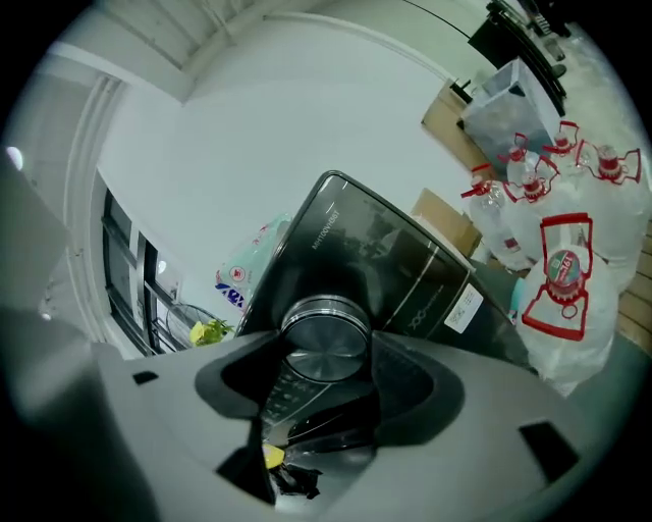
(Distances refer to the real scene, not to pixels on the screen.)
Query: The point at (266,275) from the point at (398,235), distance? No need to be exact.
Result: about 0.10 metres
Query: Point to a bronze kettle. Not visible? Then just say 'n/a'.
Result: n/a
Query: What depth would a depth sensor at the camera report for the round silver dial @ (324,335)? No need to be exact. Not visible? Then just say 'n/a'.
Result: about 0.09 metres
